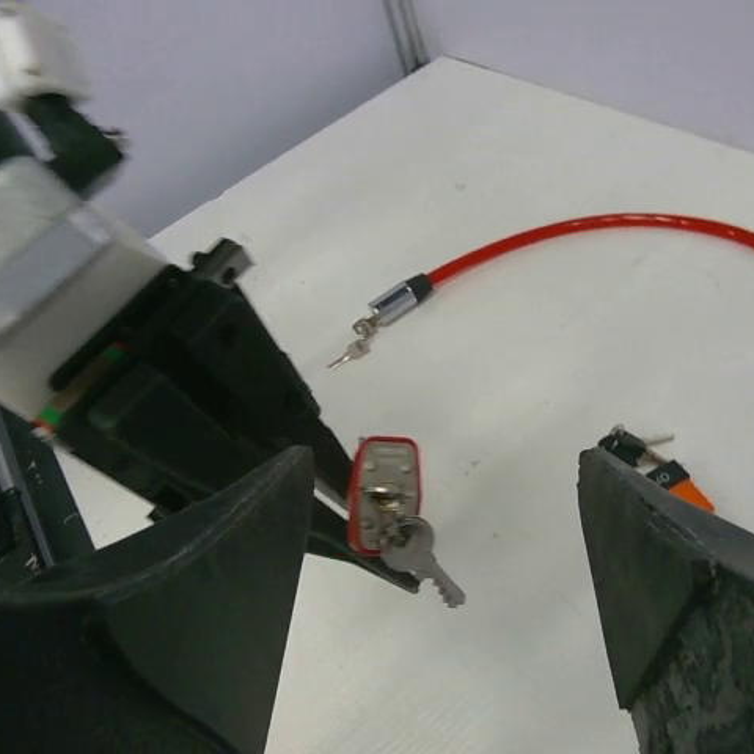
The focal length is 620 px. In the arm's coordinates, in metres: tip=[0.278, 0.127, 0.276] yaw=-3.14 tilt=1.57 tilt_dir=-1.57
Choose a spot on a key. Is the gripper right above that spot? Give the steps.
Key: pixel (409, 553)
Going straight down, the gripper lands at: (555, 711)
Offset right in the image ≈ -0.018 m
Offset up in the image ≈ -0.008 m (measured parallel to the ground, though from here the point appears above the landing spot)
Image right, in the arm's axes = (cos(yaw), sin(yaw)) = (cos(-3.14), sin(-3.14)) = (-1.000, -0.002)
Image up, in the arm's axes = (-sin(yaw), cos(yaw)) = (0.002, -1.000)
Move = offset right × image right + offset up × image up = -0.018 × (-1.000, -0.002) + (-0.008) × (0.002, -1.000) = (0.018, 0.008) m
New position = tip + move = (0.278, 0.127) + (0.018, 0.008) = (0.296, 0.135) m
Distance to move = √(0.018² + 0.008²) = 0.01970 m
Lined up (within 0.02 m)? 0.01970 < 0.02, so yes
